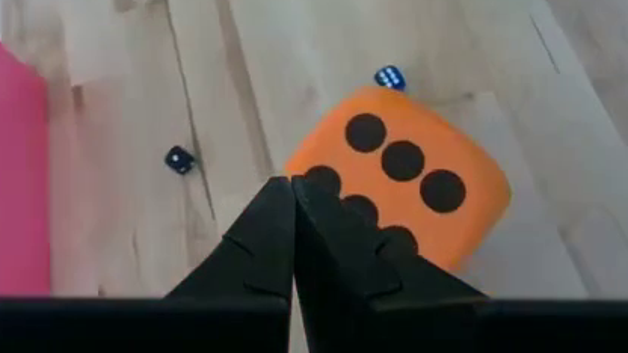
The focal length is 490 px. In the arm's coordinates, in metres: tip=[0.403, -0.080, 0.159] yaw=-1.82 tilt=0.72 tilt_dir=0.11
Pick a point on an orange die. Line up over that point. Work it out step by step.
Orange die: pixel (402, 187)
Where the gripper would land: (361, 237)
Offset right in the picture ≈ 0.024 m
Offset up in the picture ≈ 0.014 m
Picture right, in the arm's axes = (cos(yaw), sin(yaw)) = (cos(-1.82), sin(-1.82)) = (-0.247, -0.969)
Picture up, in the arm's axes = (-sin(yaw), cos(yaw)) = (0.969, -0.247)
Move = offset right × picture right + offset up × picture up = 0.024 × (-0.247, -0.969) + 0.014 × (0.969, -0.247) = (0.008, -0.027) m
Target = tip + move = (0.403, -0.080) + (0.008, -0.027) = (0.411, -0.107) m
Distance to move = √(0.008² + (-0.027)²) = 0.028 m
Lined up to begin with (within 0.02 m)? 0.028 ≥ 0.02, so no
